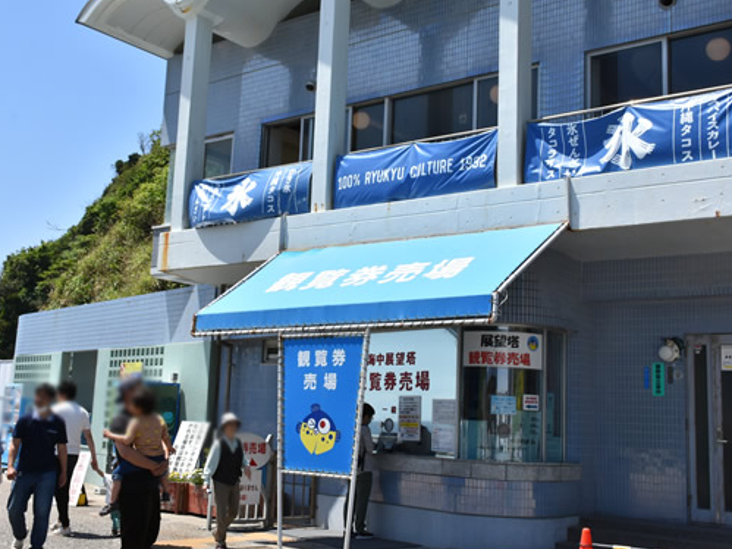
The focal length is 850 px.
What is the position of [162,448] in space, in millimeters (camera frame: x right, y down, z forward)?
(-1678, 1431, 6954)

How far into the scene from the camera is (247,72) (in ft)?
50.1

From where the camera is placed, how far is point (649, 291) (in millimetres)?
10962

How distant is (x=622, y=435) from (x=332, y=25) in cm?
695

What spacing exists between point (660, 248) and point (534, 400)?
245 centimetres

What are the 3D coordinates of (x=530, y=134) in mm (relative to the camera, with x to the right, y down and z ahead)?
(2036, -1736, 10525)

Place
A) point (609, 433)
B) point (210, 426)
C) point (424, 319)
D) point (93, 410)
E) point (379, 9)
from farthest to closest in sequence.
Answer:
1. point (93, 410)
2. point (379, 9)
3. point (609, 433)
4. point (424, 319)
5. point (210, 426)

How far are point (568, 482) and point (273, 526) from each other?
4.05m

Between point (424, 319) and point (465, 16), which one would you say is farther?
point (465, 16)

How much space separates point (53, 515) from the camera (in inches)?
460

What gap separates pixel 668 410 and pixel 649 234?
94.2 inches

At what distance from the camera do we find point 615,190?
31.8ft

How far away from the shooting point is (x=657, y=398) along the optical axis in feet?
35.6

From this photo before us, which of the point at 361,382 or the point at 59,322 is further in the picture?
the point at 59,322

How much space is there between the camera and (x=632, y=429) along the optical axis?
1098cm

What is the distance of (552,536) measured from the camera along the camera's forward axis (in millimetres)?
10288

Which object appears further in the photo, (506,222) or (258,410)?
(258,410)

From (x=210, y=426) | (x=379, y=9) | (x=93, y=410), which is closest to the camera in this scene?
(x=210, y=426)

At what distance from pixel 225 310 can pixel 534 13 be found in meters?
5.98

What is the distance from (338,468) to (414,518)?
1.78 metres

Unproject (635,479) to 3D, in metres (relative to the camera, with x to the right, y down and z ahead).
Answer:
(3.44, 2.61, 10.86)

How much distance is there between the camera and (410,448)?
11.3 metres

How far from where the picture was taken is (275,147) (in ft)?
49.1
